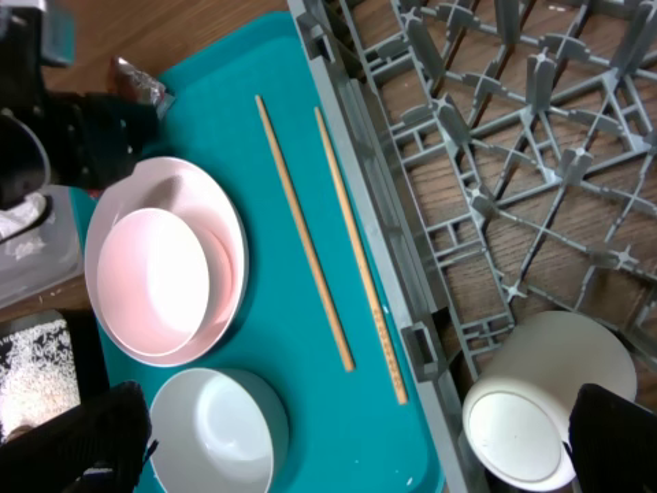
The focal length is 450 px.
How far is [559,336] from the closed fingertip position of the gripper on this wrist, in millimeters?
175

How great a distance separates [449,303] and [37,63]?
0.313 meters

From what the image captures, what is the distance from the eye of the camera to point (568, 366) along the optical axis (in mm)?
200

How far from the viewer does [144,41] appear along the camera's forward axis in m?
0.451

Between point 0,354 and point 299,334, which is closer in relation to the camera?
point 299,334

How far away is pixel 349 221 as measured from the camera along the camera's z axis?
34.5 cm

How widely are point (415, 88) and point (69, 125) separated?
0.249 m

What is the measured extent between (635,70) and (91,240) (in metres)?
0.463

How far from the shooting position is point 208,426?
15.85 inches

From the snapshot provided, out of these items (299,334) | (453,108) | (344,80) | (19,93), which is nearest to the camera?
(453,108)

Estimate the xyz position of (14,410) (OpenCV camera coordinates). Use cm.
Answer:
(-35.0, 18.3, 51.8)

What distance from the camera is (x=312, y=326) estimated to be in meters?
0.363

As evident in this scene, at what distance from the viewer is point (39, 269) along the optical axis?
0.489 m

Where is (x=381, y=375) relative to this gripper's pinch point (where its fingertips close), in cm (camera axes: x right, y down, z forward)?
(3.5, 6.4, 24.3)

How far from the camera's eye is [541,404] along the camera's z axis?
183mm

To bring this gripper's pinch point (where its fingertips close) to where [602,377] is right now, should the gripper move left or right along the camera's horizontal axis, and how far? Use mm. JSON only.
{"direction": "right", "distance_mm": 126}

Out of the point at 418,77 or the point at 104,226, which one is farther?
the point at 104,226

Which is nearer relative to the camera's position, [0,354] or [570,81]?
[570,81]

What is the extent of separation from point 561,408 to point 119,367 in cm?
40.3

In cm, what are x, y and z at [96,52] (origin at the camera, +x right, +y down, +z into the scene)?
(-24.2, -20.3, 47.9)

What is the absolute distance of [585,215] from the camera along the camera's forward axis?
0.910ft

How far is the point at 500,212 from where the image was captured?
0.946ft

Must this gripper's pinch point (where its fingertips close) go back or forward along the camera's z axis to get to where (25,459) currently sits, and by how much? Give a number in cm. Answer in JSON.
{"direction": "back", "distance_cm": 2.9}

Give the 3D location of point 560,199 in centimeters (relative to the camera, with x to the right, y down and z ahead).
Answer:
(15.2, -3.1, 28.0)

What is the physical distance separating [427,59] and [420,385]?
0.198 meters

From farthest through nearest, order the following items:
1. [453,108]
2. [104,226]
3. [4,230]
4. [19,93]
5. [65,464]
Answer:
[4,230], [104,226], [19,93], [453,108], [65,464]

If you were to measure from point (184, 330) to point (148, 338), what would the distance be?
32 mm
